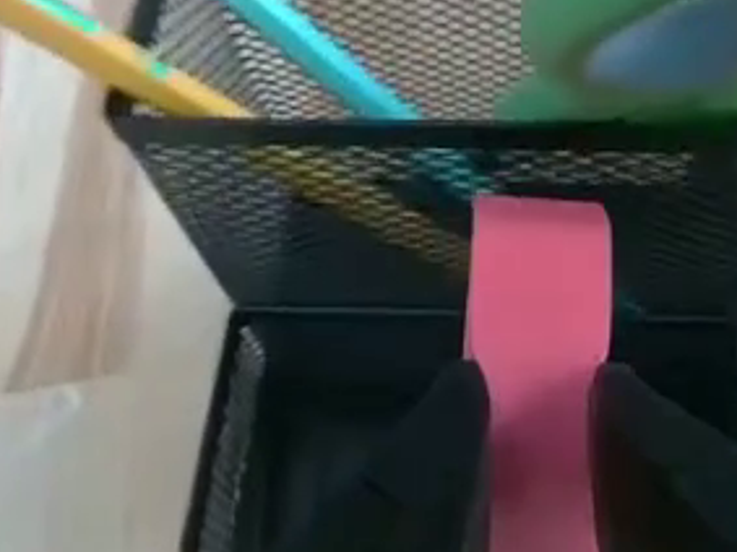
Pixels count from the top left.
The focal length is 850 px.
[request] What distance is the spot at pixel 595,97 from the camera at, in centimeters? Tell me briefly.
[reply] From the viewpoint of this photo, the spot at pixel 595,97 is 10.2 cm away.
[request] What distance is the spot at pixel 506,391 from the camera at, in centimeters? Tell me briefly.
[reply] From the viewpoint of this photo, the spot at pixel 506,391 is 10.3 cm away.
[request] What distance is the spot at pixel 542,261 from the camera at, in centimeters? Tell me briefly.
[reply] From the viewpoint of this photo, the spot at pixel 542,261 is 10.6 cm away.
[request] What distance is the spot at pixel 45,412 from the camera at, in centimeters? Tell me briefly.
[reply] From the viewpoint of this photo, the spot at pixel 45,412 is 21.3 cm away.
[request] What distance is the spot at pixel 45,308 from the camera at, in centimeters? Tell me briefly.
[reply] From the viewpoint of this photo, the spot at pixel 45,308 is 22.7 cm away.
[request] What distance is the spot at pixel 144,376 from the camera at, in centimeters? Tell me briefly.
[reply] From the viewpoint of this photo, the spot at pixel 144,376 is 21.4 cm away.
